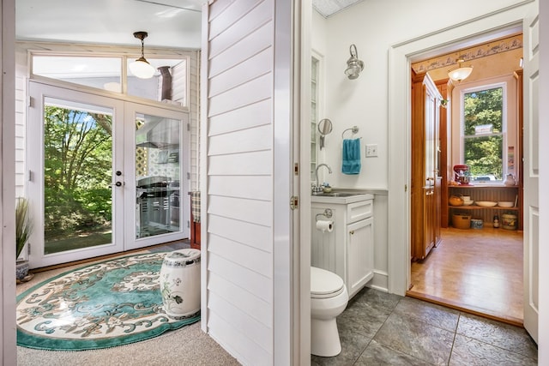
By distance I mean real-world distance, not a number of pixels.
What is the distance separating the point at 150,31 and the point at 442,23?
313cm

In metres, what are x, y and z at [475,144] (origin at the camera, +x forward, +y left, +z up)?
(5.39, -4.32, 0.83)

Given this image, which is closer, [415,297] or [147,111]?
[415,297]

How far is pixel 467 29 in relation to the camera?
1.89 meters

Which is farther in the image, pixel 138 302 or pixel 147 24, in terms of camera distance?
pixel 147 24

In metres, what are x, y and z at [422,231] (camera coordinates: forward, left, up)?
(2.89, -1.70, -0.55)

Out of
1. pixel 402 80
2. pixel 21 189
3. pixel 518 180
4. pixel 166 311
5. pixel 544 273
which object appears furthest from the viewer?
pixel 518 180

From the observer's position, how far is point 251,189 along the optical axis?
1337 mm

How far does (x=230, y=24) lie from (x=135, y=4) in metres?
1.69

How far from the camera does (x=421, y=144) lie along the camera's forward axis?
111 inches

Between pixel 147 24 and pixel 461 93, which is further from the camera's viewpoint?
pixel 461 93

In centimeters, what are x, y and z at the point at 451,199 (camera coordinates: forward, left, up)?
(525, -370, -34)

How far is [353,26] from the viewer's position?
254 centimetres

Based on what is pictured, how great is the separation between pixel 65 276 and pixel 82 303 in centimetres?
79

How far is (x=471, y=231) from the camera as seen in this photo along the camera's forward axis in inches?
186

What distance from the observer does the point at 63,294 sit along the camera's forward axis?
220cm

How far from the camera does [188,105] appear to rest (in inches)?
160

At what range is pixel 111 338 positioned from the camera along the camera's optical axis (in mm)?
1612

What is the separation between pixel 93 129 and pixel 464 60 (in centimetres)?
515

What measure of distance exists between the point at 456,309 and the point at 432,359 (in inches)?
28.7

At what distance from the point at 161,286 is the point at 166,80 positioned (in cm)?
338

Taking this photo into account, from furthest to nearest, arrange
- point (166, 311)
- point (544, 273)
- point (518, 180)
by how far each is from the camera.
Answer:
1. point (518, 180)
2. point (166, 311)
3. point (544, 273)

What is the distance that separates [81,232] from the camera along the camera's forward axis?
3.10 metres
